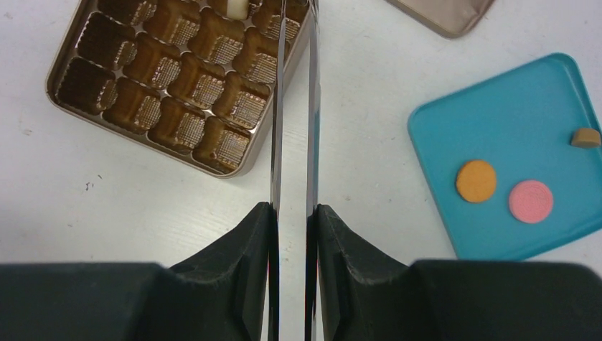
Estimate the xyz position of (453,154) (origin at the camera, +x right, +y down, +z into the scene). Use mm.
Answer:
(159, -16, 323)

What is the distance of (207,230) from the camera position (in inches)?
12.60

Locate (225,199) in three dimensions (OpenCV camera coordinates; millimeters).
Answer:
(-77, 30, 320)

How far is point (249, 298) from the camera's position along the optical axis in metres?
0.081

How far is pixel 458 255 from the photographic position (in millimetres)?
325

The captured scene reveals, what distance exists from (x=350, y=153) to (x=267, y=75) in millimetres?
114

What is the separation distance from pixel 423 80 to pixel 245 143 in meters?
0.196

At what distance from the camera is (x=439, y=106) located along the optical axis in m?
0.323

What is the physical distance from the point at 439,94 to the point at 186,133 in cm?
26.2

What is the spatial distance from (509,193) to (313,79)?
9.32 inches

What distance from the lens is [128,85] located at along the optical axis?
11.82 inches

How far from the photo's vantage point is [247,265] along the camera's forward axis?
78 mm

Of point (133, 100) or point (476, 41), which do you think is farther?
point (476, 41)

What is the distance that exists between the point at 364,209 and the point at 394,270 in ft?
0.849

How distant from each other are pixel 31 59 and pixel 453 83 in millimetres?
437

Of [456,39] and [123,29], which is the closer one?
[123,29]

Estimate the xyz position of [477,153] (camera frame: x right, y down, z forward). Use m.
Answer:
(0.184, -0.018, 0.324)

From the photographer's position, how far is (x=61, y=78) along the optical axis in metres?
0.266

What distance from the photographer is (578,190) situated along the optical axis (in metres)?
0.328

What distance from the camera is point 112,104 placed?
290 mm
